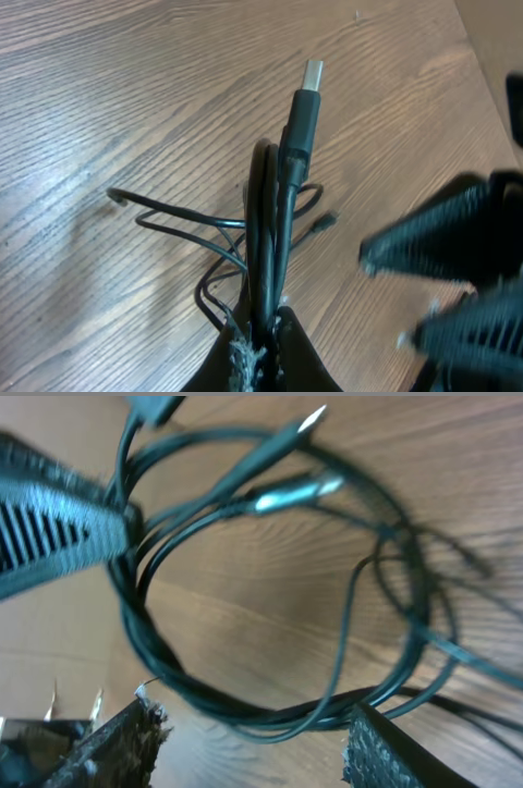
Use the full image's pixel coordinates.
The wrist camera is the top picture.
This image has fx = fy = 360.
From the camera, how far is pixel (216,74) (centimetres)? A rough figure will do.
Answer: around 39 centimetres
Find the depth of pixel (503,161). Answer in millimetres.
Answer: around 775 millimetres
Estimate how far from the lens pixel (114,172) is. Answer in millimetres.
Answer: around 317 millimetres
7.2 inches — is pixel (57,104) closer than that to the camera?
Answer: no
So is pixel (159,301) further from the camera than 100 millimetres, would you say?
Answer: yes
